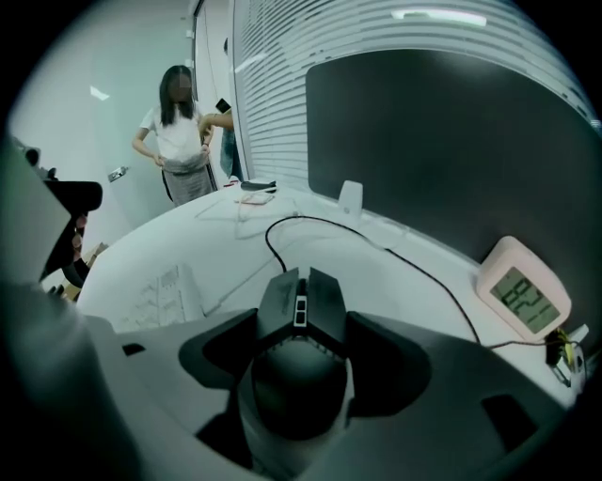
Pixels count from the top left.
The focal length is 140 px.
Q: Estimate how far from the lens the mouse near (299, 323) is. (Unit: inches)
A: In this image, the depth of the mouse near (299, 323) is roughly 3.6 in.
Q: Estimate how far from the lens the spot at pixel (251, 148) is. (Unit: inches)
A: In this image, the depth of the spot at pixel (251, 148) is roughly 18.3 in.
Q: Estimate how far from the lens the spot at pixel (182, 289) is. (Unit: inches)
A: In this image, the depth of the spot at pixel (182, 289) is roughly 5.2 in.
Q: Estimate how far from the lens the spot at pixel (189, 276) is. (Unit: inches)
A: In this image, the depth of the spot at pixel (189, 276) is roughly 5.8 in.
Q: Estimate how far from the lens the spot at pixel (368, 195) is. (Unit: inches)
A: In this image, the depth of the spot at pixel (368, 195) is roughly 8.3 in.
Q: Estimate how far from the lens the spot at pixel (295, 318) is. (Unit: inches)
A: In this image, the depth of the spot at pixel (295, 318) is roughly 3.7 in.
